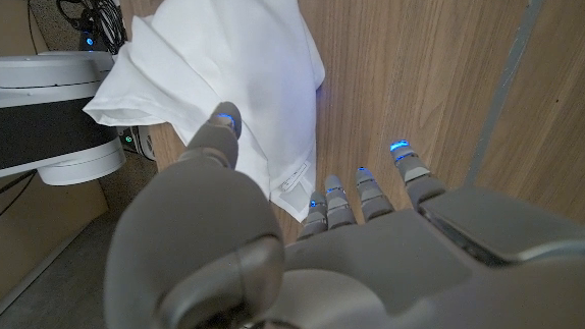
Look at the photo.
What's the depth to the towel at (229, 66)? Report lengths in centimetres. Answer: 22 cm
Taking 34 cm as the threshold, is the point at (130, 15) beyond it from the camera? Answer: no
distance from camera to the point at (31, 324)? Report lengths in centimetres. Answer: 79 cm
Any idea how far the point at (130, 15) is from the point at (89, 199)? Report lengths in centimetres. Answer: 137 cm
Out of the point at (113, 5) and the point at (263, 45), which one is the farther away? Answer: the point at (113, 5)
How far is the towel at (229, 66) to the point at (263, 45)? Report lengths in centimetres. Answer: 4 cm
